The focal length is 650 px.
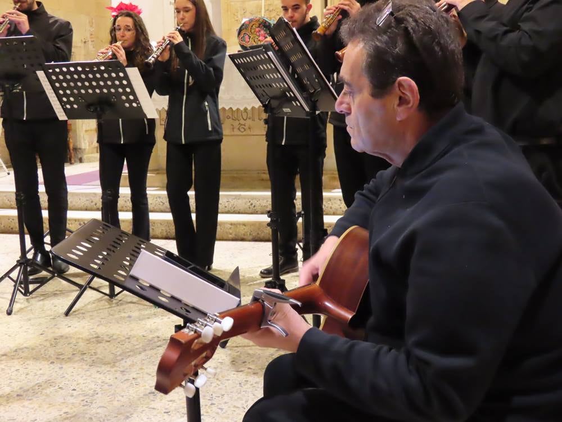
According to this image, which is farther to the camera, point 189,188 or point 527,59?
point 189,188

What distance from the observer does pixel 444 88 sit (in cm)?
117

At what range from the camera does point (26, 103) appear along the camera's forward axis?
13.1 ft

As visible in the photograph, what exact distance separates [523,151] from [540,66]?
317 millimetres

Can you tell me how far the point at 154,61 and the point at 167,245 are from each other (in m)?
1.66

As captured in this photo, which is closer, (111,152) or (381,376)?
(381,376)

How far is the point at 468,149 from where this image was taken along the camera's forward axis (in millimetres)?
1138

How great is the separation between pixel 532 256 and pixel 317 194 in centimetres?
252

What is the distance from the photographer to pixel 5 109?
3.79 metres

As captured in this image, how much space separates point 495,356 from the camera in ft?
3.32

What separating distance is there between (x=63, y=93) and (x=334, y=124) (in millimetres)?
1474

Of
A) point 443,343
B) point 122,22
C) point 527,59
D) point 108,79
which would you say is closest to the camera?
point 443,343

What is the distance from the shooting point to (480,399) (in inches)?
40.9

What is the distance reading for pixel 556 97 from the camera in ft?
7.92

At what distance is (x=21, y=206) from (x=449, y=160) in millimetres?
3253

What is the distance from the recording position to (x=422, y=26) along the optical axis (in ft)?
3.72

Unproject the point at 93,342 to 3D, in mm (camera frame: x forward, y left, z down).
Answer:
(3100, 900, 631)

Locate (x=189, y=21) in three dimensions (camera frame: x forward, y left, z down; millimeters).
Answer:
(3883, 551, -1134)

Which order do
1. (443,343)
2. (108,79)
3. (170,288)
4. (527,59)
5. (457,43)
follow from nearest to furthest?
(443,343) → (457,43) → (170,288) → (527,59) → (108,79)

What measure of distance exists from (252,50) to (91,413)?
177 centimetres

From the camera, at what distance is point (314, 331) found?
1176 millimetres

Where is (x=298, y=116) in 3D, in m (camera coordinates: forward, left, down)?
(3.46, -0.09, -0.50)
